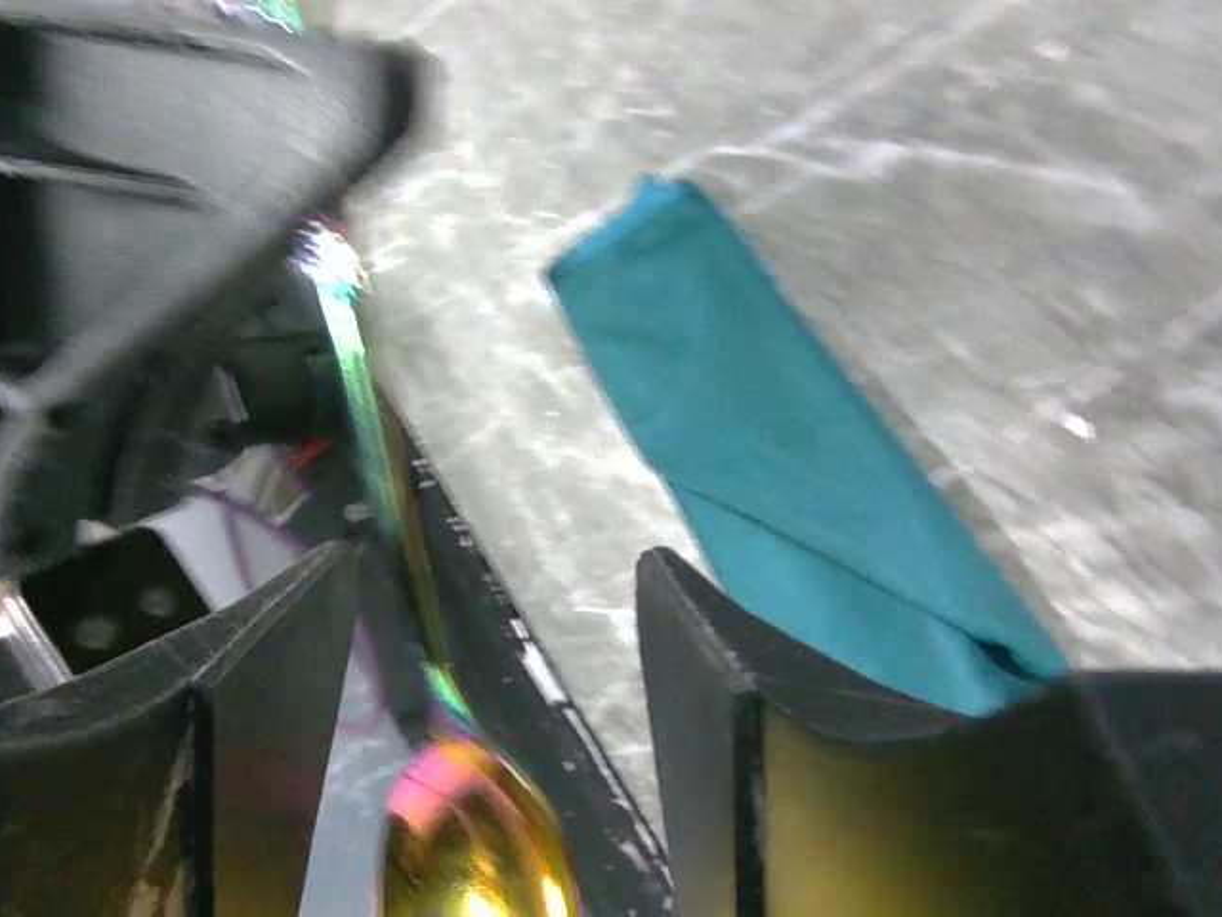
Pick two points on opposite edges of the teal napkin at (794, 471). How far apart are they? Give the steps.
Physical size ≈ 9.0 cm
Opposite edges: (702, 544), (874, 410)
Size in pixels = sqrt((874 - 702)^2 + (544 - 410)^2) = 218 px
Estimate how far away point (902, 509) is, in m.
0.300
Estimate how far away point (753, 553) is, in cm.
34.2
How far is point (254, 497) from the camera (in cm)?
53.9
